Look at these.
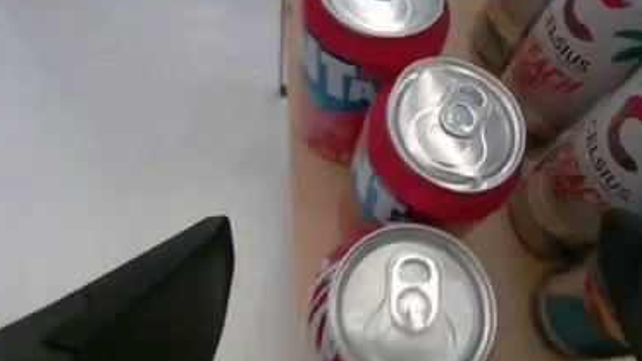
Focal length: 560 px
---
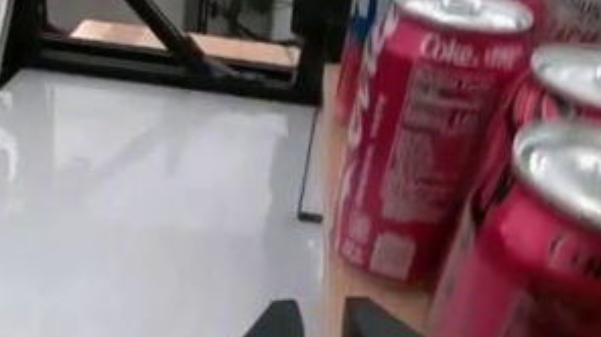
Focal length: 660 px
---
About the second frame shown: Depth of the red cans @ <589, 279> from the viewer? approx. 151 millimetres
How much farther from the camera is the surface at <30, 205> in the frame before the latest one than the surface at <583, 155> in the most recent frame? 296 millimetres
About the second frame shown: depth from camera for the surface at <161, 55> approx. 864 millimetres
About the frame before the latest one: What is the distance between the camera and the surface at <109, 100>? approx. 509 millimetres
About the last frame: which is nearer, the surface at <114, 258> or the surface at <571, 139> the surface at <571, 139>
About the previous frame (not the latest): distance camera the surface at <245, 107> approx. 515 millimetres
